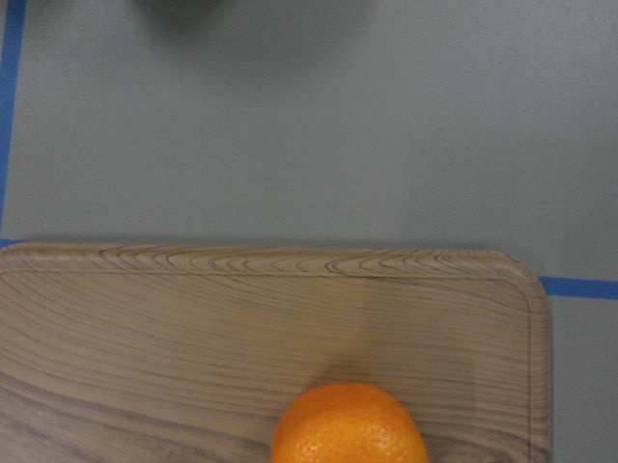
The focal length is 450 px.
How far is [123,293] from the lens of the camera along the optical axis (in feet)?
0.74

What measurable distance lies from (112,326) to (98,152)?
94 millimetres

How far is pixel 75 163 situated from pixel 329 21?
0.16m

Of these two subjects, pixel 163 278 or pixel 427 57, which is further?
pixel 427 57

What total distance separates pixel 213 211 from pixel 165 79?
7.8 centimetres

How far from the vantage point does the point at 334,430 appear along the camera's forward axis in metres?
0.19

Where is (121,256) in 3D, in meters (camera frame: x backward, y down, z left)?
(-0.228, 0.011, 0.096)

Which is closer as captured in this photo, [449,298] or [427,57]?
[449,298]

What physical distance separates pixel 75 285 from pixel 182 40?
143 mm

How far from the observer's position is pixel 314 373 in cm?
22.4

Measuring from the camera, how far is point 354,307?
0.746ft

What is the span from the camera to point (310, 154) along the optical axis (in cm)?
24.6

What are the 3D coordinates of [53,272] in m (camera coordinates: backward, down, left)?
(-0.227, 0.019, 0.129)

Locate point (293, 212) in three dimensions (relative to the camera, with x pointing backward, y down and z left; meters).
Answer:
(-0.244, -0.012, 0.009)

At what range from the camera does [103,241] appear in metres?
0.24

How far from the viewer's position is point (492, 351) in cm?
22.8

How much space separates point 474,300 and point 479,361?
0.100 ft

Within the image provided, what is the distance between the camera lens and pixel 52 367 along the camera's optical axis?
223 mm

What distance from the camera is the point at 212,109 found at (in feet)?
0.81

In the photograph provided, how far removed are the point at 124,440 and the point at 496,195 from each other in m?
0.23

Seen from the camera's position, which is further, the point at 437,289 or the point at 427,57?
the point at 427,57
